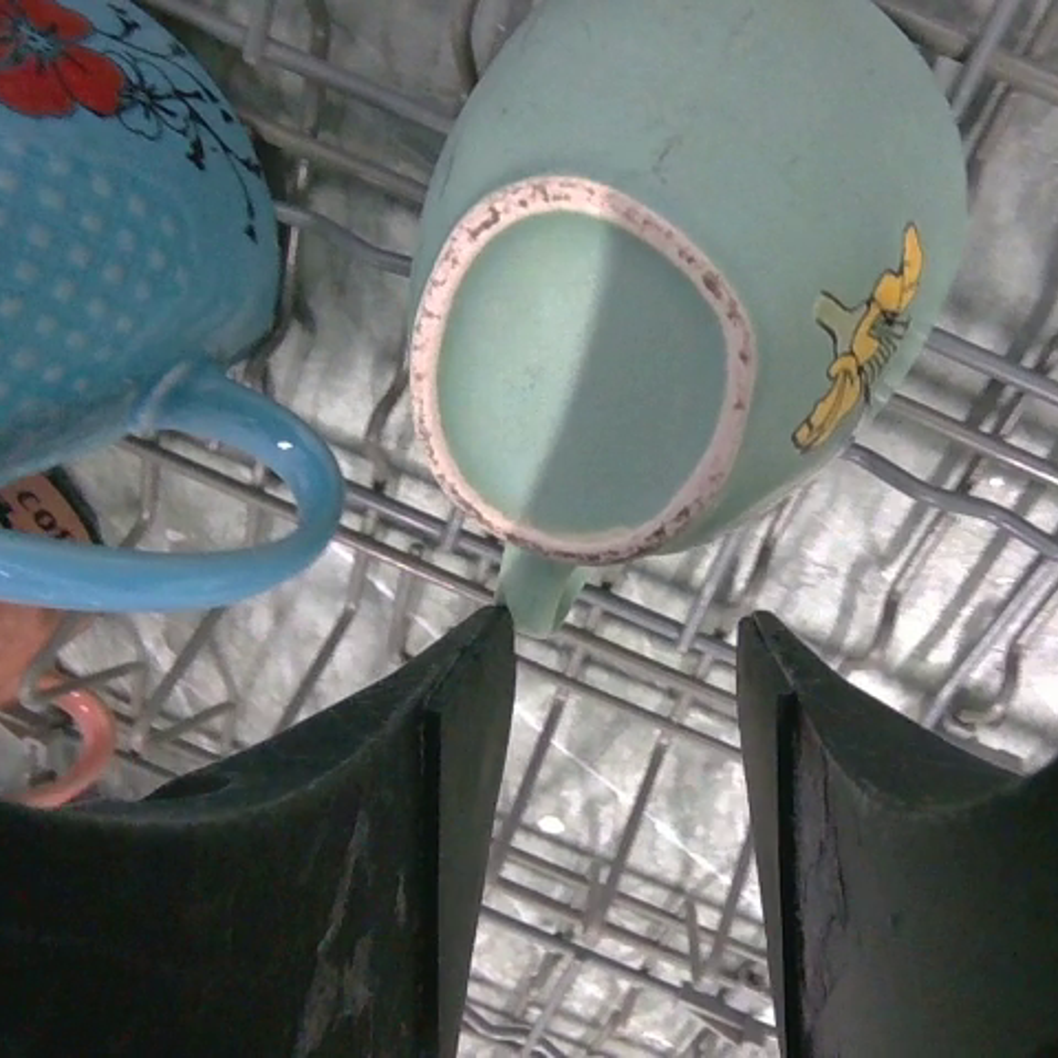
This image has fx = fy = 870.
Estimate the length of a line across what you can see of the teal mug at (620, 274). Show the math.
Physical span ≈ 8.3 cm
Endpoints: (411, 390), (944, 97)
Span in the image = √((944 − 411)² + (390 − 97)²) = 608 px
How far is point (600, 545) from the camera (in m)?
0.112
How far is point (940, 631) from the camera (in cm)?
19.8
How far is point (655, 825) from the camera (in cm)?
24.6
